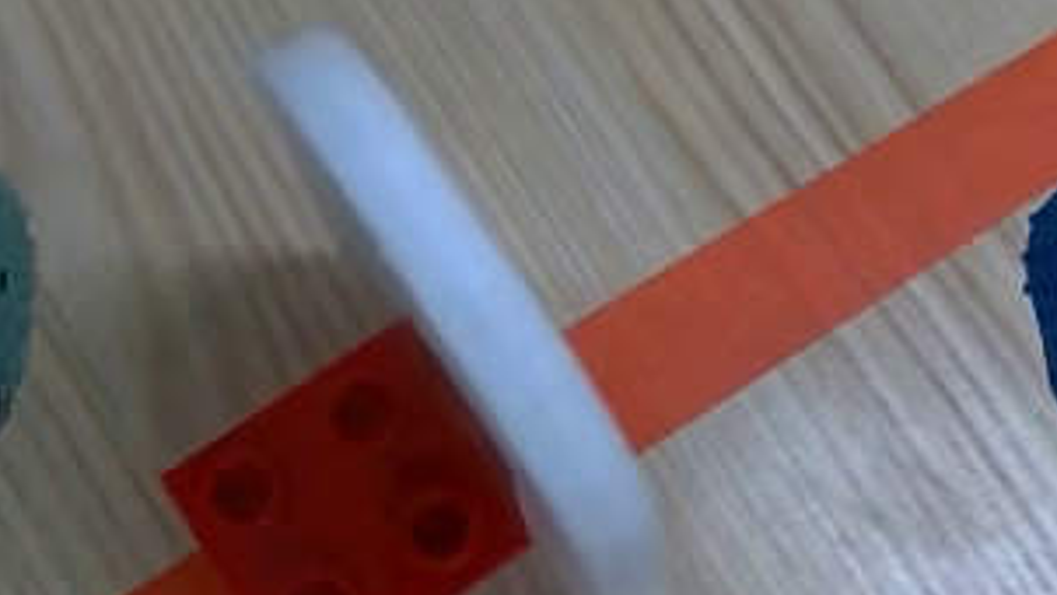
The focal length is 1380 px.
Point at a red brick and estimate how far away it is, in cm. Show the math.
Position in the image: (348, 509)
Edge pixels: (227, 594), (477, 427)
Size in the image = √((477 − 227)² + (594 − 427)²) = 301 px
True size ≈ 3.6 cm
Distance from the camera = focal length × true size / size in the image = 1380 × 3.6 / 301 = 16.5 cm
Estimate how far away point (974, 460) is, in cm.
20.6
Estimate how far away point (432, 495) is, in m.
0.17
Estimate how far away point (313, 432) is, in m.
0.17
